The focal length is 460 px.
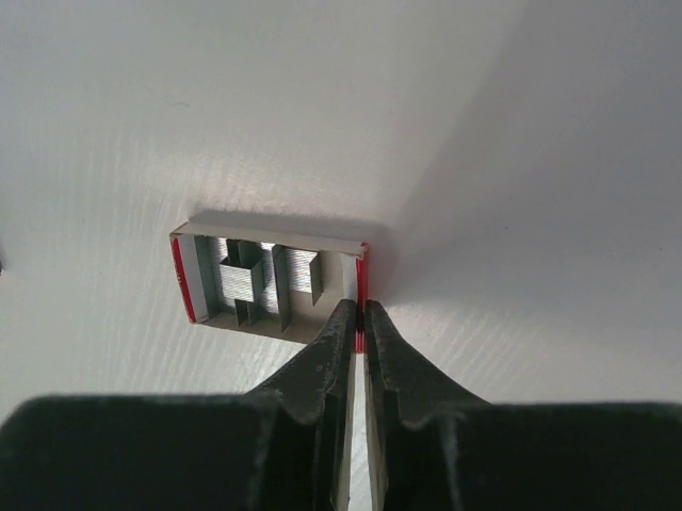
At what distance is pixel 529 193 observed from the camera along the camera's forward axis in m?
0.12

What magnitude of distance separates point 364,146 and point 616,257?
0.251 feet

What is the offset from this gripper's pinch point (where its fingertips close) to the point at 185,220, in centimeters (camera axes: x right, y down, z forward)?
(-6.0, -2.9, 1.5)

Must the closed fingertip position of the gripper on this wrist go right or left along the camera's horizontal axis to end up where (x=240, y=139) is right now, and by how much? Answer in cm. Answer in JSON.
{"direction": "left", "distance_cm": 3.7}

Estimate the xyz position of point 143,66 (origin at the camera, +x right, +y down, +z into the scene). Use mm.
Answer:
(-60, -58, 142)

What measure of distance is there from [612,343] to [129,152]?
6.59 inches

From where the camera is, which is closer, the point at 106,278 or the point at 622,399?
the point at 622,399

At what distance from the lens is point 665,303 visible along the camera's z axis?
0.12m

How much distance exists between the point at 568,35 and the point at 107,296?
0.623ft

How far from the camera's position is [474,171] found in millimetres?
124

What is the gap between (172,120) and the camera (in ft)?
0.48

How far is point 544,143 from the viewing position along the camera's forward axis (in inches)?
4.53

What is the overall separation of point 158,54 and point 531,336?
0.14 metres

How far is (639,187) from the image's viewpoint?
113 mm

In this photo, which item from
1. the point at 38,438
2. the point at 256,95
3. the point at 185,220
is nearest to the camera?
the point at 38,438

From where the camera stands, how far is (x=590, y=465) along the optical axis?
0.098 ft

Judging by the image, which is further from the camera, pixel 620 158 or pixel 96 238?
pixel 96 238

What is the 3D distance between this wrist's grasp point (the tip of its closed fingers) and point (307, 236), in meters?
0.03

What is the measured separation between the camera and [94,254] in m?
0.19

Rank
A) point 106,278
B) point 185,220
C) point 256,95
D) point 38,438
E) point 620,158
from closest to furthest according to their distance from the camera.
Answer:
point 38,438 → point 620,158 → point 256,95 → point 185,220 → point 106,278

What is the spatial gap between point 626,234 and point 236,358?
0.481ft

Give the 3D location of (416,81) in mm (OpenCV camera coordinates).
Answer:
(20, -46, 119)

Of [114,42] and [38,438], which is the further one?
[114,42]

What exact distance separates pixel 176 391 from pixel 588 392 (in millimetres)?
170

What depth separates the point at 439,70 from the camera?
116 mm

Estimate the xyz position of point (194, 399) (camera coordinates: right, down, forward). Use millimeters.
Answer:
(-11, 11, 35)

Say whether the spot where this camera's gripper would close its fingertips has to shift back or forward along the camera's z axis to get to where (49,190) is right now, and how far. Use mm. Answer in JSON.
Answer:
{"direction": "forward", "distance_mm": 29}
